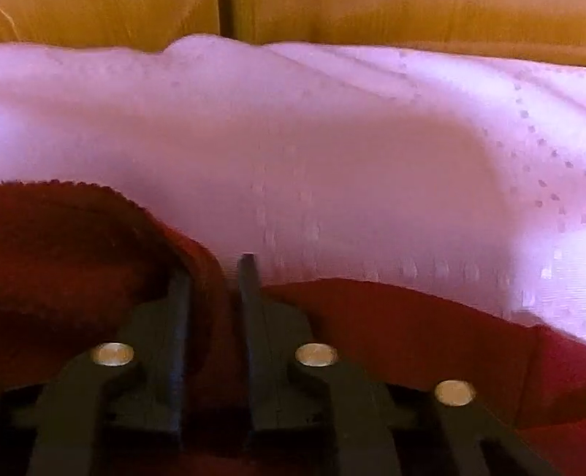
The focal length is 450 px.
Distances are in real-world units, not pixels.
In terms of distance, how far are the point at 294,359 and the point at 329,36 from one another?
19.8cm

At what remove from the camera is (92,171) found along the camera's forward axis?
14.3cm

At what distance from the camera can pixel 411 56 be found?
0.21m

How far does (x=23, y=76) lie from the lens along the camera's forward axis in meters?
0.18

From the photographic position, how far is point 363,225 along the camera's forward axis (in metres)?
0.14

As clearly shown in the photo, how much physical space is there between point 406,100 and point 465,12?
0.276ft

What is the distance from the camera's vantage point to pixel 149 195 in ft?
0.46

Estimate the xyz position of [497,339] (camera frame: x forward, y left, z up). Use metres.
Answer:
(0.117, -0.058, -0.030)

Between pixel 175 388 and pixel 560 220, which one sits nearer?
pixel 175 388

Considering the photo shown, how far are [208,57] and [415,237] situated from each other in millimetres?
129

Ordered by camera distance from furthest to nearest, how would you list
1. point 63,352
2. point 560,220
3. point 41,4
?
point 41,4
point 560,220
point 63,352

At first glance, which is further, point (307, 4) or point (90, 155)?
point (307, 4)

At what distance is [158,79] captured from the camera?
0.19 m

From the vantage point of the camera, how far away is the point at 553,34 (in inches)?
8.72

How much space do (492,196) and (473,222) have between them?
0.053ft

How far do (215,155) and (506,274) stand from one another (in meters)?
0.11

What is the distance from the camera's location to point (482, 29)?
22.3 cm

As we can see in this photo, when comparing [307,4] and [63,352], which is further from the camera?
[307,4]

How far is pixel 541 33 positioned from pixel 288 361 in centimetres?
24.9

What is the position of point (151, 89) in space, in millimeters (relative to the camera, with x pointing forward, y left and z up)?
(180, 61, 64)

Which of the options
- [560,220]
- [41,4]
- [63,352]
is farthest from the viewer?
[41,4]

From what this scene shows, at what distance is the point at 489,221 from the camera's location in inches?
5.70

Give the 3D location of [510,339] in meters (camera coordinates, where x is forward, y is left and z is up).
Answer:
(0.118, -0.063, -0.031)
